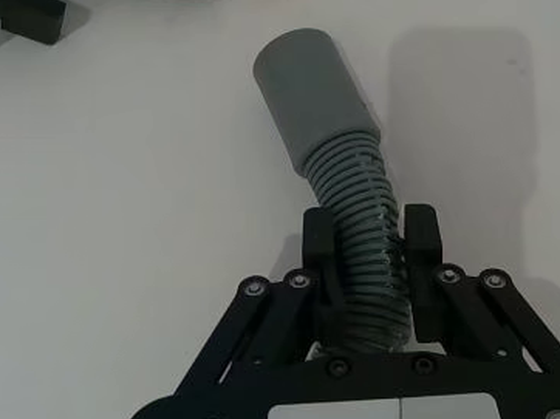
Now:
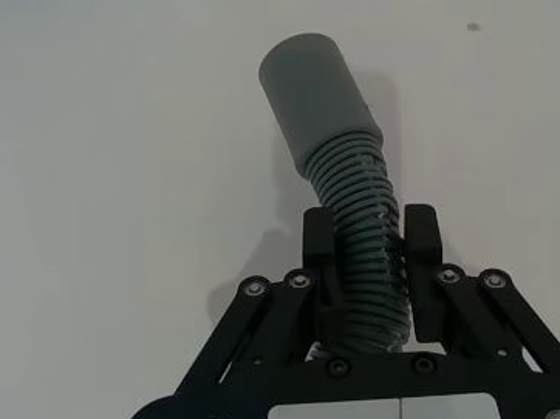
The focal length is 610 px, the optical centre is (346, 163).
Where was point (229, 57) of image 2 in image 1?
[360, 53]
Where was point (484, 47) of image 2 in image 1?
out of view
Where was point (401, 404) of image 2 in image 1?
on the gripper
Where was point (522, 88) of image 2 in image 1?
out of view
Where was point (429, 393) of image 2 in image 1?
on the gripper
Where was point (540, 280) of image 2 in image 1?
out of view
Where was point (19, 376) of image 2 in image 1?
out of view
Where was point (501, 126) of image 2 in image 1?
out of view
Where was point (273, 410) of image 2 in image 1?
on the gripper
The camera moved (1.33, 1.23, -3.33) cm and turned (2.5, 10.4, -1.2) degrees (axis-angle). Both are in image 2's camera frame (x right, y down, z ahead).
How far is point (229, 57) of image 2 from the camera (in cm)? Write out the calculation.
In image 1: (360, 53)
Lens distortion: small
Corrected for the turn = (360, 53) rotated by (-2.5, -10.4, 1.2) degrees = (251, 78)
Parallax in x = 251 − 229 = 22 px
Pixels from centre = 251 − 346 = -95 px
Depth = (focal length × move right − pixels from centre × move ahead) / parallax = (610 × 1.33 − (-95) × (-3.33)) / 22 = (811.3 − 316.35) / 22 = 494.95 / 22 = 22.5 cm
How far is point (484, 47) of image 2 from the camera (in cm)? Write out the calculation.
In image 1: out of view, so can't triangulate
Estimated depth ≈ 23.1 cm
